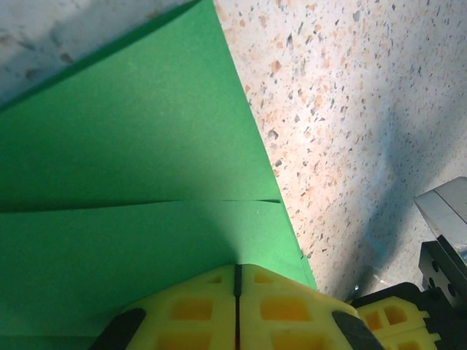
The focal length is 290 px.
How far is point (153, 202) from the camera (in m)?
0.063
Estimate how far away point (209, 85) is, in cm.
6.3
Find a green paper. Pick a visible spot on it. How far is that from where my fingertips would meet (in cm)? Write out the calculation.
Where the fingertips would meet: pixel (237, 278), depth ≈ 9.3 cm
Green paper: pixel (151, 124), depth ≈ 5.7 cm
Ahead = object depth - fingertip depth = 5.7 - 9.3 = -3.6 cm
Right of the fingertips ≈ -1.8 cm
Down from the fingertips ≈ -4.4 cm
Straight-line distance = √(ahead² + right² + down²) = √((-3.6)² + (-1.8)² + (-4.4)²) = 6.0 cm
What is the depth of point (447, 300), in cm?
14.7
